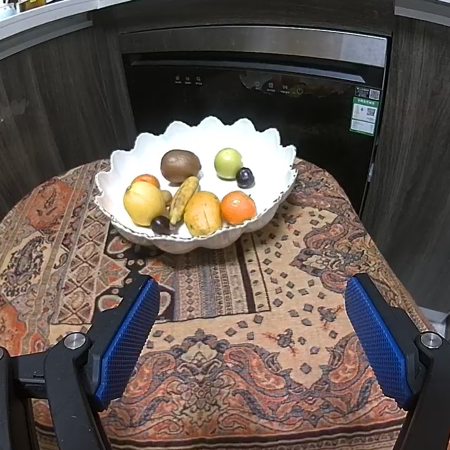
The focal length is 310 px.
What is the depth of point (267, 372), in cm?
25.3
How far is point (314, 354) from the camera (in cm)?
26.4
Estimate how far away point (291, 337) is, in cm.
28.1
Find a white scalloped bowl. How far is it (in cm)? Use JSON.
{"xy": [270, 161], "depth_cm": 46.5}
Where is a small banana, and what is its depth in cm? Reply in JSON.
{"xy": [190, 186], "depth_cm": 43.6}
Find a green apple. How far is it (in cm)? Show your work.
Pixel: (228, 159)
Edge pixels: (228, 148), (228, 179)
Size in pixels = 179 − 148 = 31 px
True size ≈ 4.8 cm
Distance from the camera = focal length × true size / size in pixels = 310 × 4.8 / 31 = 48.0 cm
